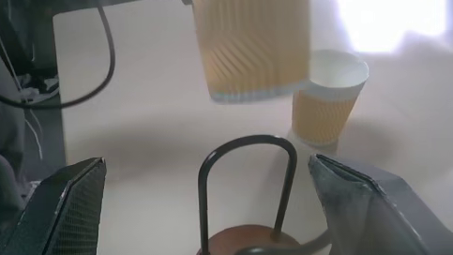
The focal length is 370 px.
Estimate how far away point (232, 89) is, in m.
0.176
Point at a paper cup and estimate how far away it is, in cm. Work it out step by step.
Position in the image: (322, 107)
Endpoints: (303, 141), (346, 52)
Span in pixels = √((346 − 303)² + (141 − 52)²) = 99 px
Real span ≈ 10.0 cm
Distance from the camera = focal length × real span / span in pixels = 370 × 10.0 / 99 = 37.4 cm
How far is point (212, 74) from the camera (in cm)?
18.2
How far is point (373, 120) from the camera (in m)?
0.411
